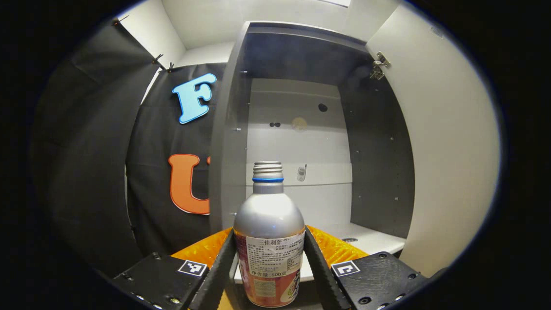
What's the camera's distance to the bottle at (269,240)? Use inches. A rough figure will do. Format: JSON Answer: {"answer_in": 4}
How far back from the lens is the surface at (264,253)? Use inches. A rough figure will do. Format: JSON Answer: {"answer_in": 4}
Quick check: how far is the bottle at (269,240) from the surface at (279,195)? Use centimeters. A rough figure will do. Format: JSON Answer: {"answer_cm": 4}
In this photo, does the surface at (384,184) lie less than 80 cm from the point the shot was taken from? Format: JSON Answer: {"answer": true}
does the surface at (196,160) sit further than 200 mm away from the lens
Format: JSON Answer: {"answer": true}
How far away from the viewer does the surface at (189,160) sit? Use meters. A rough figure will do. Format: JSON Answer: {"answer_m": 0.60}
